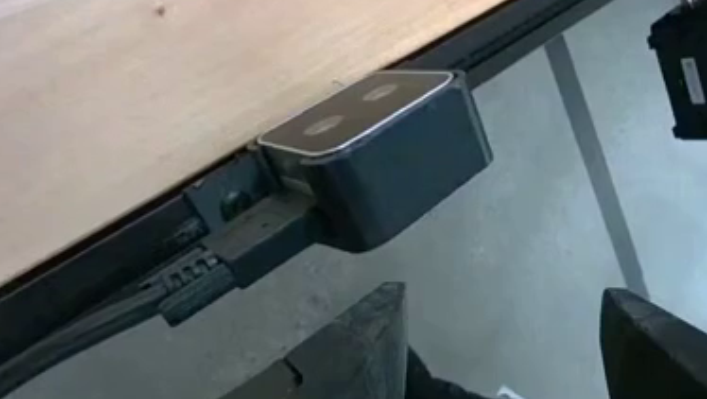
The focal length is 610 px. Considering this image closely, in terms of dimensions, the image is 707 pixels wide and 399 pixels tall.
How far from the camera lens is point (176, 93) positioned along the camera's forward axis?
0.17 meters

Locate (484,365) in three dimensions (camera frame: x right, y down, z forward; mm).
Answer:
(294, 371, 1330)

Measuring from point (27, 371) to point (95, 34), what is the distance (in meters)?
0.08

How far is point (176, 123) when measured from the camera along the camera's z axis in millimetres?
171

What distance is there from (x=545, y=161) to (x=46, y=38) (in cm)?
132.3

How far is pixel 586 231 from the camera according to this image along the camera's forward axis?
145.7 cm

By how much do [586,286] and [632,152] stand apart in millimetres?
377

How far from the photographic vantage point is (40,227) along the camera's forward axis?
0.16m

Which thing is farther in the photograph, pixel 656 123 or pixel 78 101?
pixel 656 123

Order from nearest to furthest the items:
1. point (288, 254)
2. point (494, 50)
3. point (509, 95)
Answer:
1. point (288, 254)
2. point (494, 50)
3. point (509, 95)

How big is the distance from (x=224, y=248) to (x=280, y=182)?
2.7 centimetres

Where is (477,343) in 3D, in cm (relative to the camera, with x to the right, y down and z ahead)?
(27.3, 31.6, 131.3)

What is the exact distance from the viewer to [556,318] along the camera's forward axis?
1.43 metres

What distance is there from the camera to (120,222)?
16.7cm

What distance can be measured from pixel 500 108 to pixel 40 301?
4.036ft

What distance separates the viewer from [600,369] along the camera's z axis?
1.52 meters

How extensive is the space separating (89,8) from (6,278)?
0.07 metres

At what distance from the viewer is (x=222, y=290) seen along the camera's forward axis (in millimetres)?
137

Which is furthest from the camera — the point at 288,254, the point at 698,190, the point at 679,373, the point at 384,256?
the point at 698,190

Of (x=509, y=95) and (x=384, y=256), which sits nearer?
(x=384, y=256)

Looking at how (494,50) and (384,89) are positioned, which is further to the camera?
(494,50)

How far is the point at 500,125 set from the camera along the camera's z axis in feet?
4.29

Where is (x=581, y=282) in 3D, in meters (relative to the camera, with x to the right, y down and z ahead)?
(0.571, 0.209, 1.463)
